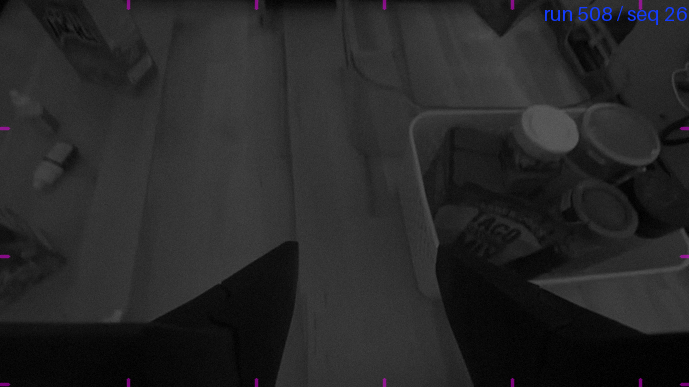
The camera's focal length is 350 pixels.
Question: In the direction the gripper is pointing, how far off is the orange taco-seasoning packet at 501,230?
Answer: About 129 mm.

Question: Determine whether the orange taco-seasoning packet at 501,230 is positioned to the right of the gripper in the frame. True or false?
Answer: True.

